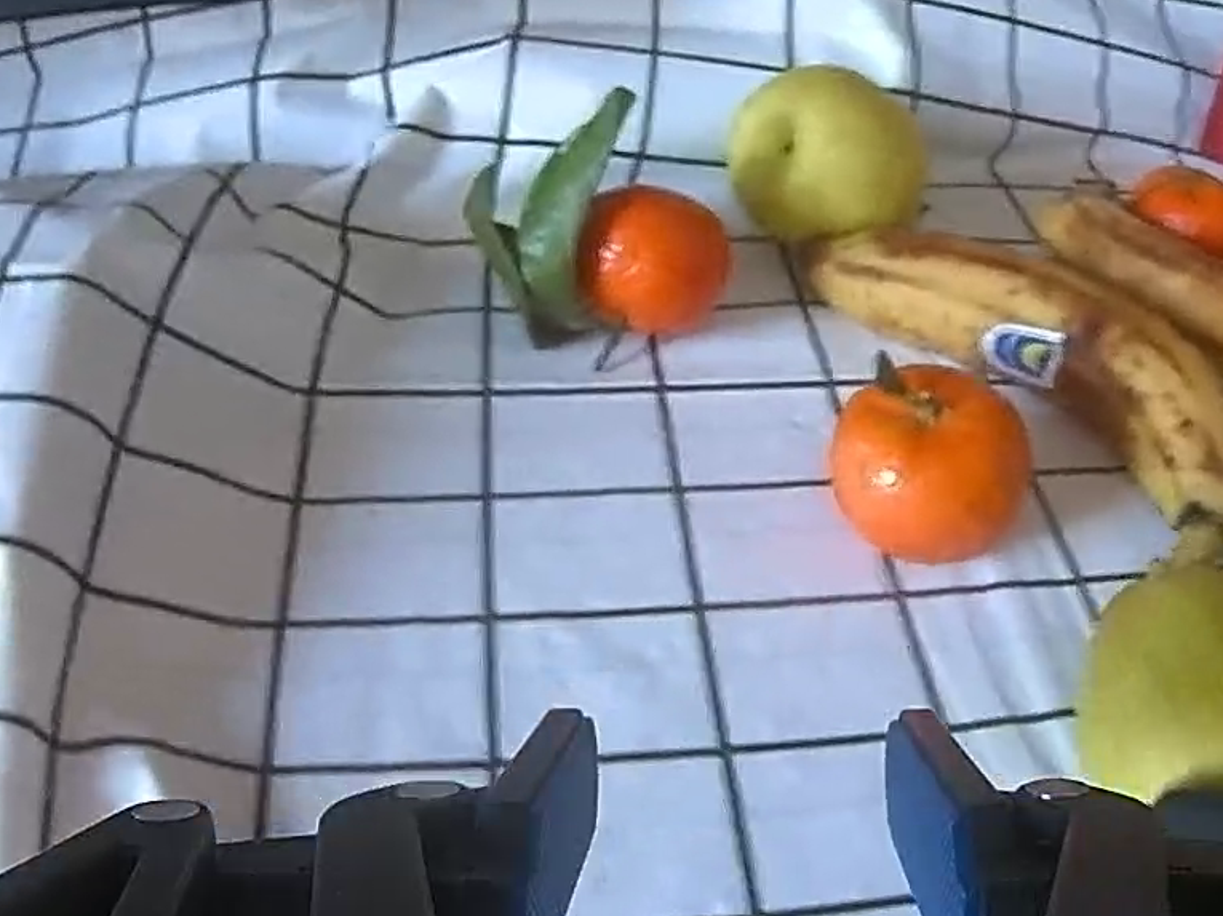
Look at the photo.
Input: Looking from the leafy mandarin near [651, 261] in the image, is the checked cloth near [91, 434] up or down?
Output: down
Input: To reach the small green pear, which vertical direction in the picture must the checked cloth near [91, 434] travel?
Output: up
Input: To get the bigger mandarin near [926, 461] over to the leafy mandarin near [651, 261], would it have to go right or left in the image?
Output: left
